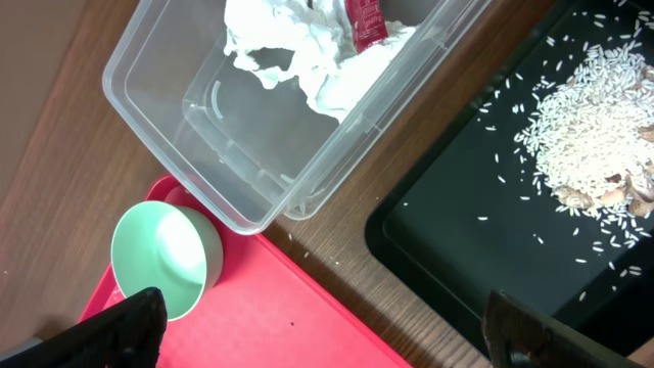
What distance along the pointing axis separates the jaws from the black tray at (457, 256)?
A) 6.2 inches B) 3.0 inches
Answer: A
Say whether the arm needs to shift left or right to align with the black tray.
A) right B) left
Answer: A
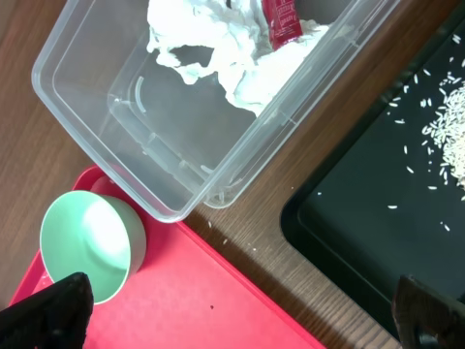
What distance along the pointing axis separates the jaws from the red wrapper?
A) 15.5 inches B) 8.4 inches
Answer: B
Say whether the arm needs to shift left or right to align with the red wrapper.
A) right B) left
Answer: A
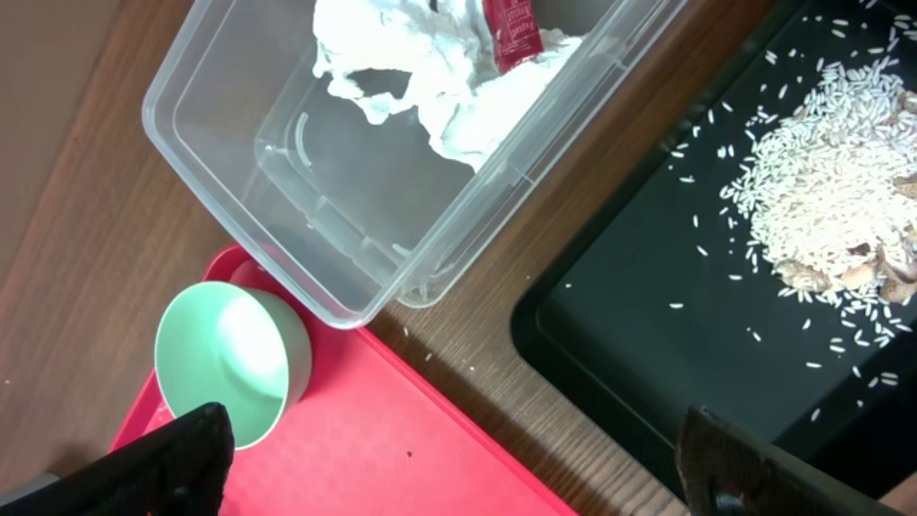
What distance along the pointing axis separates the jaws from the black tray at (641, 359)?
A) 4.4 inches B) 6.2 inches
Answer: B
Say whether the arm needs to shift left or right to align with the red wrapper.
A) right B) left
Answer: A
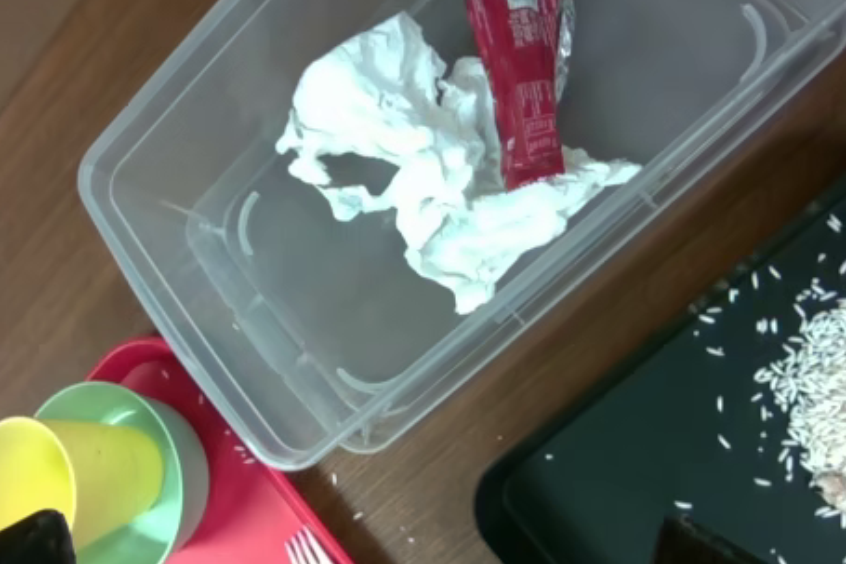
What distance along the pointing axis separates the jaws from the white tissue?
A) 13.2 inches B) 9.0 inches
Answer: B
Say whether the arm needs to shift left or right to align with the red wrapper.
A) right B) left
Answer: A
